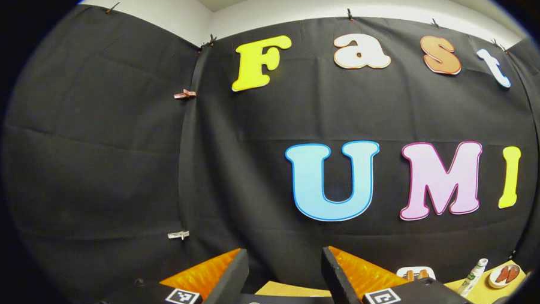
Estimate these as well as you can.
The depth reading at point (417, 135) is 51.6 cm.
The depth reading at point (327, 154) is 63.5 cm.
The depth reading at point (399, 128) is 54.7 cm.
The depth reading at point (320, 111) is 65.9 cm.
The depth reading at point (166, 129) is 77.6 cm.
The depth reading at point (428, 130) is 49.7 cm.
